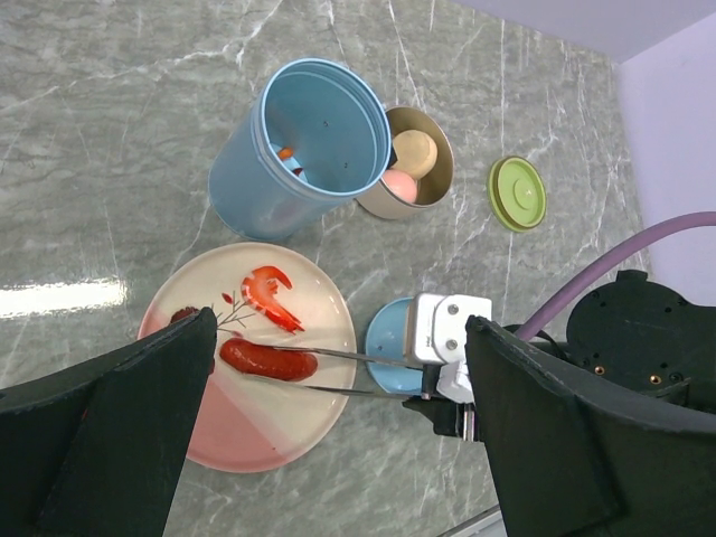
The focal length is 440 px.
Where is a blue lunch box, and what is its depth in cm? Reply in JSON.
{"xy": [297, 147], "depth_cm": 44.0}
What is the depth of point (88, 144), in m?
0.371
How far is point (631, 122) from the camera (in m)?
0.888
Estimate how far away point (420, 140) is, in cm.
49.9
